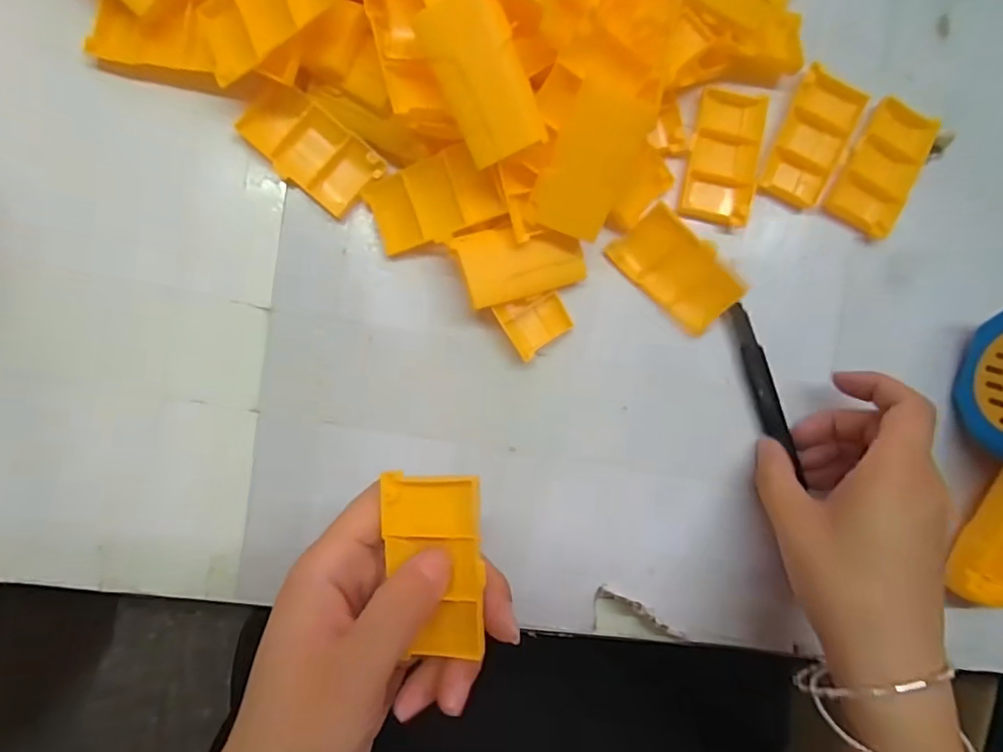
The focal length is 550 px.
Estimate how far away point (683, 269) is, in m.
0.28
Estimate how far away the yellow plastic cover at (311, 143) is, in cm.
26.8
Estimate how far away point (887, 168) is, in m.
0.29
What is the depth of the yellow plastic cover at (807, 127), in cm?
28.9
